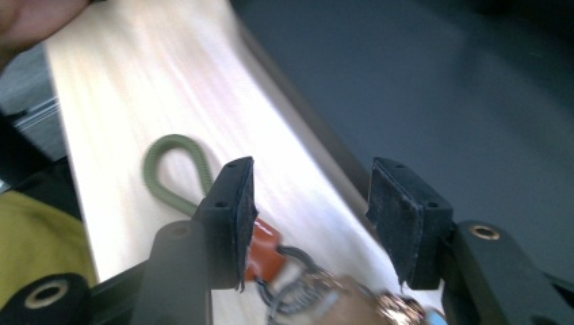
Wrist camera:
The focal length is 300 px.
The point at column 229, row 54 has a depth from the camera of 20.4 cm.
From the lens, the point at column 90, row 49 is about 22.7 cm away.
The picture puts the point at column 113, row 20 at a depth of 24.0 cm.
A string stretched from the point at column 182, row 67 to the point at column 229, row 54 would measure 3.4 cm.
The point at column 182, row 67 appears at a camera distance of 20.5 cm.
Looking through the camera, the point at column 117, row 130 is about 18.5 cm away.
